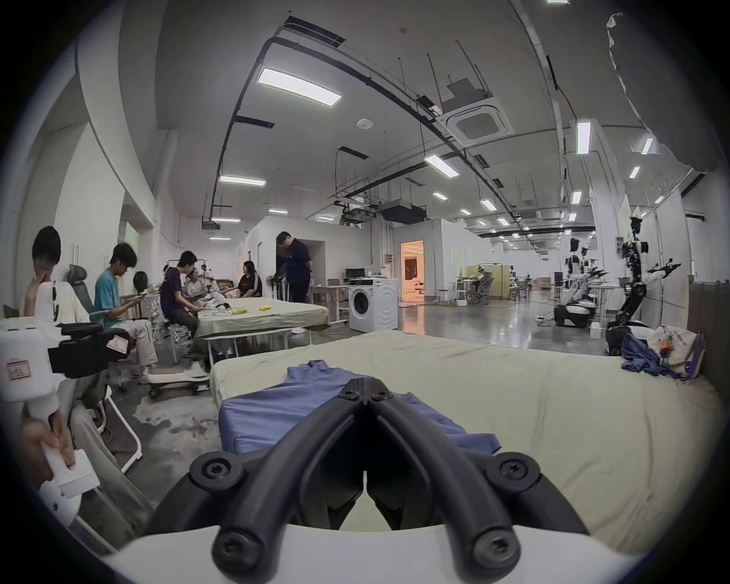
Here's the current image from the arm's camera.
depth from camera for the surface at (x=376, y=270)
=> 27.4ft
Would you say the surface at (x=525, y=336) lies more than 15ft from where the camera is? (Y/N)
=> N
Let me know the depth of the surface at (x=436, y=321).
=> 14.5ft
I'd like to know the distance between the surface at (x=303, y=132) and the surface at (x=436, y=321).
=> 20.2ft
